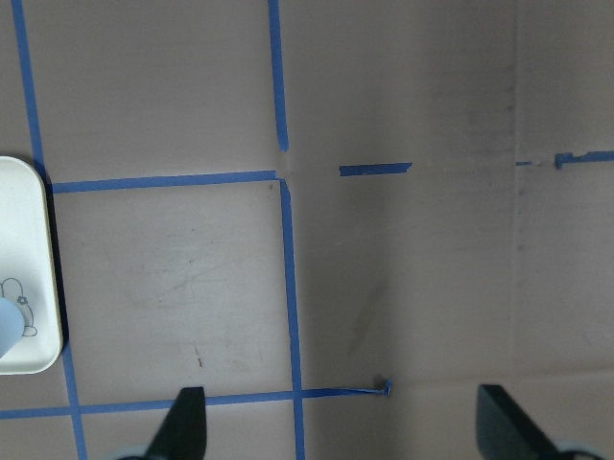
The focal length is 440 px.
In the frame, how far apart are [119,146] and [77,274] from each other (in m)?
0.14

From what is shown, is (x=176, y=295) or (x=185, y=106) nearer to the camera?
(x=185, y=106)

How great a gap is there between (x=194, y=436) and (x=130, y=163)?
1.201ft

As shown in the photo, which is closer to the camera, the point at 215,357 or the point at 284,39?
the point at 284,39

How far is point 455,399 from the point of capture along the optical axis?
496mm

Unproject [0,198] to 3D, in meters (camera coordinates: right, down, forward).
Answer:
(-0.308, -0.031, 0.438)

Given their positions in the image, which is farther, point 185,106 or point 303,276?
point 303,276

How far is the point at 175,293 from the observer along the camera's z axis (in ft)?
1.52

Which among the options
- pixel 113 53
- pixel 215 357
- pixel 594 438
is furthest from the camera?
pixel 594 438

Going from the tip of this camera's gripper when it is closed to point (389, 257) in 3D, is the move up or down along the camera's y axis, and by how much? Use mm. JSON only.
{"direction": "up", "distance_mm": 29}

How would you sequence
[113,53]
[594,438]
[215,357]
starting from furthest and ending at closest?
[594,438], [215,357], [113,53]

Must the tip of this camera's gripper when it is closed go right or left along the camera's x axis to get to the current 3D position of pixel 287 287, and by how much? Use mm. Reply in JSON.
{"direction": "left", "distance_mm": 37}

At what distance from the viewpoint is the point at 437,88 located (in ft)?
1.45

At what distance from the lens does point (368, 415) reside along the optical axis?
495 millimetres

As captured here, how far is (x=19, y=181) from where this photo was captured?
436mm

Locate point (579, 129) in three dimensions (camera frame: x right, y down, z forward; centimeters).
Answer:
(27.6, -10.3, 45.5)

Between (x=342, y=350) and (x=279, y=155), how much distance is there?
0.22 meters

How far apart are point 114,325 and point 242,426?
17.7 centimetres

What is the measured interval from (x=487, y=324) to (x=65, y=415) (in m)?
0.47

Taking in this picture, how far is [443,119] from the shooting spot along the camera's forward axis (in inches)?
17.61

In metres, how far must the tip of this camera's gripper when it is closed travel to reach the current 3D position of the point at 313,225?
0.30

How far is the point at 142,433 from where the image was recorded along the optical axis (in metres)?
0.49

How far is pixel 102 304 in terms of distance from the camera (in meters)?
0.46

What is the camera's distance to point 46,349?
1.517 feet

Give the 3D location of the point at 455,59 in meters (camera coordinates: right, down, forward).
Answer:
(0.143, -0.168, 0.439)

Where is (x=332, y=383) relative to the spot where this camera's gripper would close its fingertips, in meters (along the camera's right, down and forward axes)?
(0.012, 0.111, 0.326)

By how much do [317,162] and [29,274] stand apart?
0.32 m
